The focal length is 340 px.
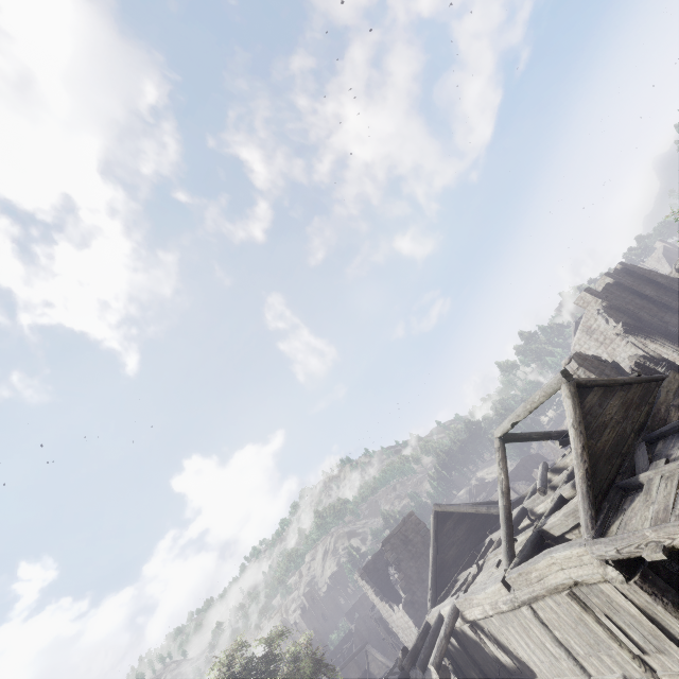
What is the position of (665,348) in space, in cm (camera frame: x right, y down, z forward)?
(2282, 63, 2375)

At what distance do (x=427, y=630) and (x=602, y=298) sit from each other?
87.2ft

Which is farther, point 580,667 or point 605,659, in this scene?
point 580,667

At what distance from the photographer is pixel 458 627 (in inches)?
597

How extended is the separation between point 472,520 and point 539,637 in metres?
11.1

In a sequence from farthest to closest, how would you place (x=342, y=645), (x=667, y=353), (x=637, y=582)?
(x=342, y=645)
(x=667, y=353)
(x=637, y=582)

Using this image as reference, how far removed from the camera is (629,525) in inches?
309

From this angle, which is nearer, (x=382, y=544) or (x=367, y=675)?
(x=382, y=544)

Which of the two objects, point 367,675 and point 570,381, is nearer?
point 570,381

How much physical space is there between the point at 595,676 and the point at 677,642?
3.77 metres

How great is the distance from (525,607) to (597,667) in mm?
1971

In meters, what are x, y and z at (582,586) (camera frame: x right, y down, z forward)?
(6.33, 6.41, 8.83)

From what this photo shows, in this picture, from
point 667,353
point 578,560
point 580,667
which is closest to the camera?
point 578,560

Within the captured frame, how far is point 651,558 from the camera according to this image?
6.74 meters

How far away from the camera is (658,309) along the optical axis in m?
28.1

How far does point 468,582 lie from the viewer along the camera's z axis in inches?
602

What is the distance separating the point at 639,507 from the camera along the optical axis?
26.3 feet

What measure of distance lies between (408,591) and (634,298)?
3036cm

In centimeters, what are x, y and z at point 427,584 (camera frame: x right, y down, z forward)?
(685, 1913, 2656)

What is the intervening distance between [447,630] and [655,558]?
35.1ft

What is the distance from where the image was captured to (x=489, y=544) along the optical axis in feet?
60.3

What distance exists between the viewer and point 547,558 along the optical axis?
30.8 feet

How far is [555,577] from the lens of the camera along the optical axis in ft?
30.8
